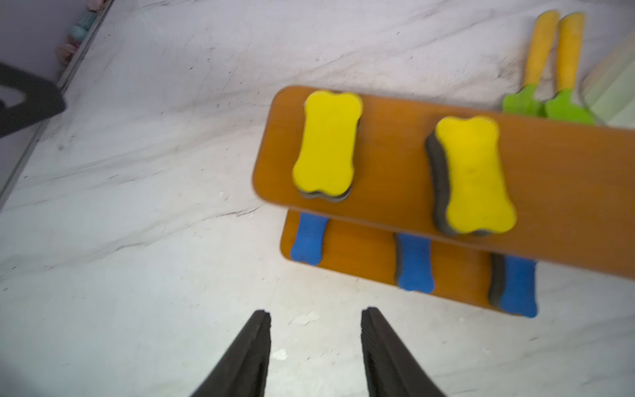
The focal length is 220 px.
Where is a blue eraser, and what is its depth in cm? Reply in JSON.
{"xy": [309, 237], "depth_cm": 26.6}
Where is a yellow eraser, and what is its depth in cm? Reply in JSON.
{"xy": [322, 168], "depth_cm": 14.6}
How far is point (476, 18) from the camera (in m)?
0.368
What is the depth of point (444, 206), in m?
0.138
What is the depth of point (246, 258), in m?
0.298
